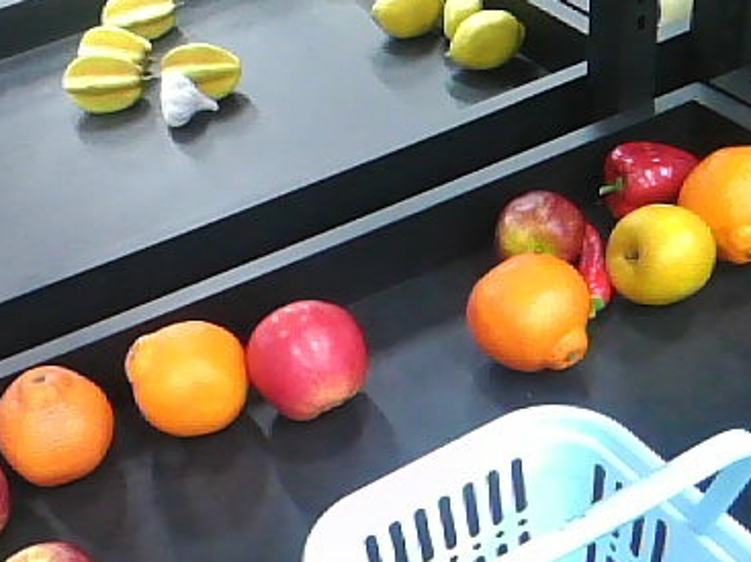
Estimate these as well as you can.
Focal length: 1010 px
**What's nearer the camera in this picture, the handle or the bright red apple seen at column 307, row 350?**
the handle

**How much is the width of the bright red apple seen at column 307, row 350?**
94 mm

